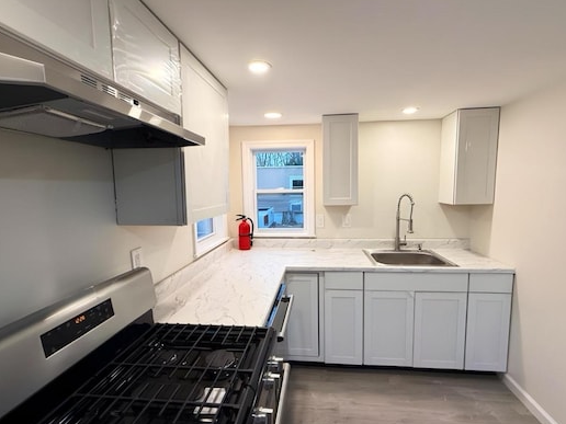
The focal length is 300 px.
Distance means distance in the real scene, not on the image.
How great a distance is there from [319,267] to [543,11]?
1874 millimetres

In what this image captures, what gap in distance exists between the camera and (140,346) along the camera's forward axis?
1142 mm

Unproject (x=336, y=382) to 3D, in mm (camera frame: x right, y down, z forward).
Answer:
(425, 1357, 2323)

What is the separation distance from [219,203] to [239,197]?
137 centimetres

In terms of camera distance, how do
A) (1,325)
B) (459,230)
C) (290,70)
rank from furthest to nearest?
(459,230) > (290,70) > (1,325)

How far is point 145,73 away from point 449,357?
274 cm

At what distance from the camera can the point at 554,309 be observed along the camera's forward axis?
69.5 inches

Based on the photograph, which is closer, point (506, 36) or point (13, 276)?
point (13, 276)

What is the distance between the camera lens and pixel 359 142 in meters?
2.92

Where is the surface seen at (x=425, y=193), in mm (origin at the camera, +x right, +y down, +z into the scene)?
(1398, -182, 2889)

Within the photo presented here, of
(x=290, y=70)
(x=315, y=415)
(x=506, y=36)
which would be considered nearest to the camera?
(x=506, y=36)

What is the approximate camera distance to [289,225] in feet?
10.4

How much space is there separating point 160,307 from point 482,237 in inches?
105

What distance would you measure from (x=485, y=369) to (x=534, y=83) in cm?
208

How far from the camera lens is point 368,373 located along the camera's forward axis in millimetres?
2435

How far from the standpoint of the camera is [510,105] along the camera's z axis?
2249mm

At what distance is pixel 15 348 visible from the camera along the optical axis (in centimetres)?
74

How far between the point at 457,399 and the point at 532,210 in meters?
1.43

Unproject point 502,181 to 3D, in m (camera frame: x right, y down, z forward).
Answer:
(1.75, -0.24, 2.32)

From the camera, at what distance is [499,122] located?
2382mm

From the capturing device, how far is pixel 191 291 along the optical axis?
72.3 inches

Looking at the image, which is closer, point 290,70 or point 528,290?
point 290,70

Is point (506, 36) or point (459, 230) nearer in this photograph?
point (506, 36)
